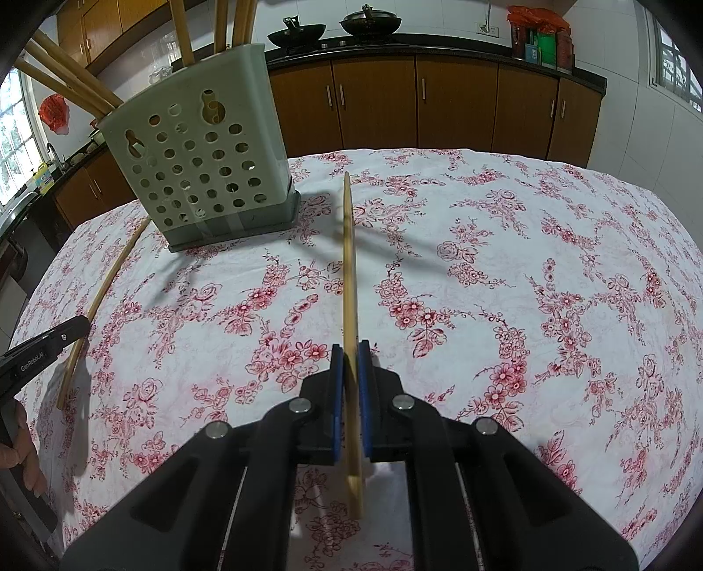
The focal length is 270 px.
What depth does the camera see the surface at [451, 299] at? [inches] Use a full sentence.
From where the picture was taken, the surface at [451, 299] is about 5.7 in away.
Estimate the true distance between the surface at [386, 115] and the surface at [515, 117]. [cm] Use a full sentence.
As the crow flies, the surface at [386, 115] to the surface at [515, 117] is 67.7 cm.
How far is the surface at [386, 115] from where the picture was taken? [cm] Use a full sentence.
The estimated depth of the surface at [386, 115] from the camera is 108.0 cm.
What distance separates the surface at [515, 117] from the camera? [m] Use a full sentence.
In camera coordinates, the surface at [515, 117] has a depth of 0.978 m.
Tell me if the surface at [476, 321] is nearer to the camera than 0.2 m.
Yes
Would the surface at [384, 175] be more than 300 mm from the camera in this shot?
No
